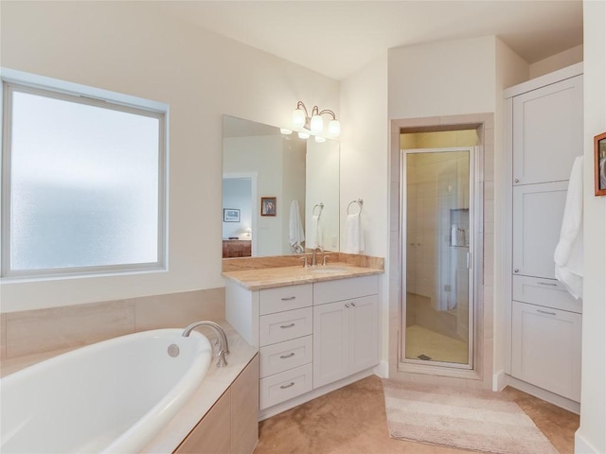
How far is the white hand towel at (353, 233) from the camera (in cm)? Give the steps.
Endpoints: (355, 213), (355, 254)
Actual size ≈ 36.0 cm
Apparent size = 254 - 213 = 41 px
Focal length ≈ 280 px
Distance = focal length * actual size / apparent size = 280 * 36.0 / 41 = 245.9 cm
